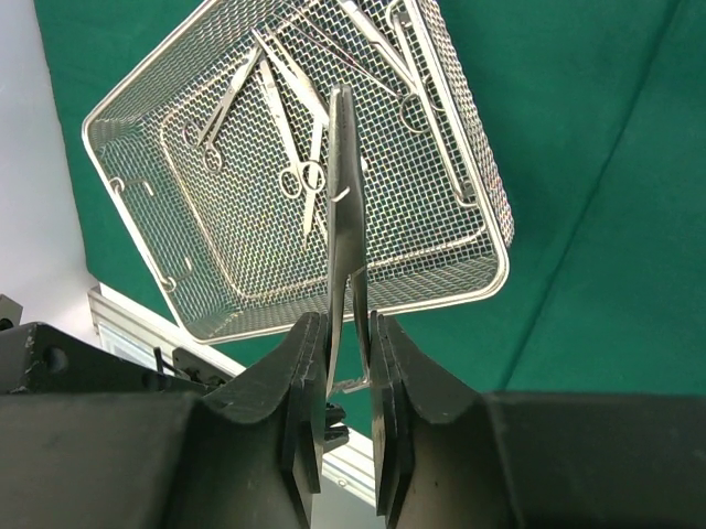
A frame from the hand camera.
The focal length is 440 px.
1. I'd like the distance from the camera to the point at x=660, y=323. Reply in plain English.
The camera is 29.0cm from the point at x=660, y=323.
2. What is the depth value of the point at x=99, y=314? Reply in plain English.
Roughly 69.3cm from the viewpoint.
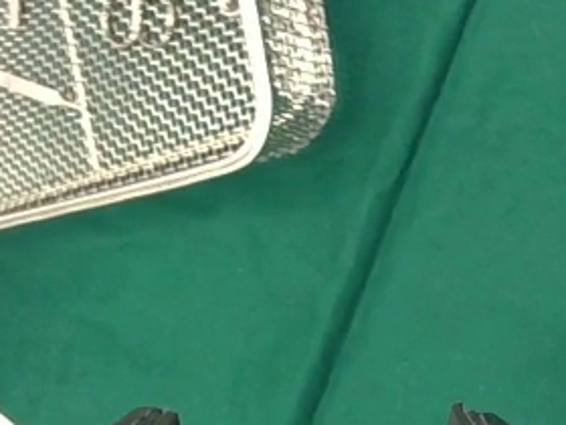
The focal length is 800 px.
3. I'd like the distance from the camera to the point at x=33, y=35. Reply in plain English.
The camera is 47.3cm from the point at x=33, y=35.
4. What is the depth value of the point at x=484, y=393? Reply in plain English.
Roughly 33.1cm from the viewpoint.
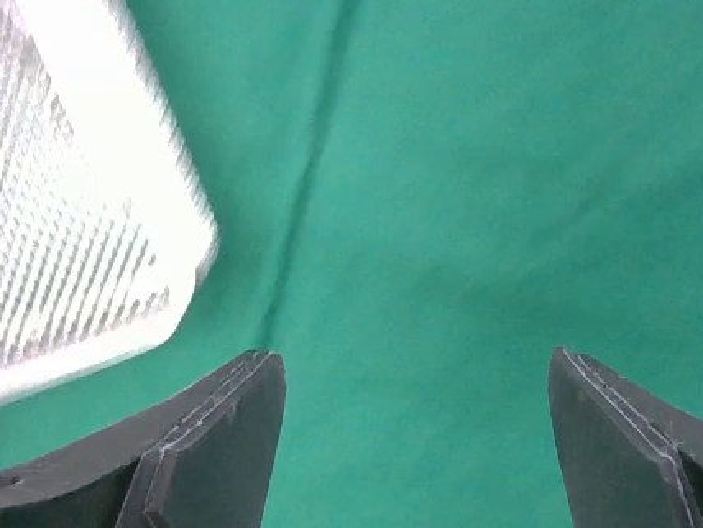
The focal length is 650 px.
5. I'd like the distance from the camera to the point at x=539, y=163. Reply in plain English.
The camera is 33.4cm from the point at x=539, y=163.
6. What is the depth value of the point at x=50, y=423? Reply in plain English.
Roughly 39.4cm from the viewpoint.
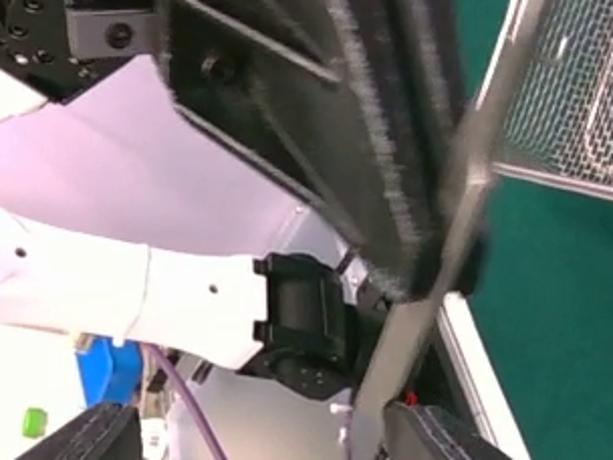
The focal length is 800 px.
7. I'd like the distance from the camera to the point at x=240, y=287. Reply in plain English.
The camera is 52.2cm from the point at x=240, y=287.
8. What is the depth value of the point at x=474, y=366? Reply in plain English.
Roughly 53.6cm from the viewpoint.
